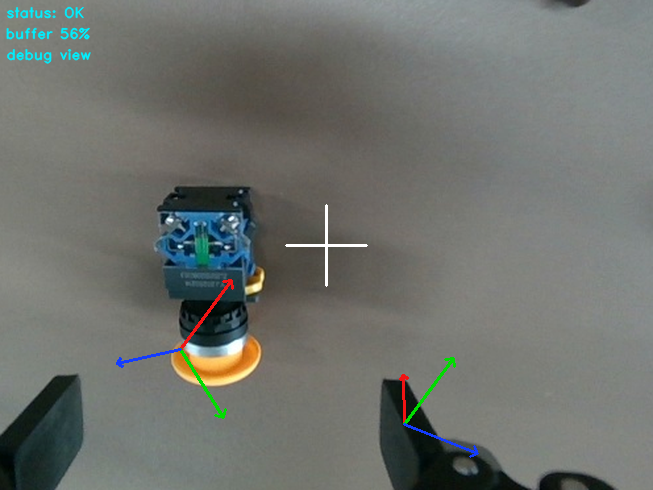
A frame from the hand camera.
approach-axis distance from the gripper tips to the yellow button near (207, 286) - 4.1 cm
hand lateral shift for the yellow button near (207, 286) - left: 1.3 cm
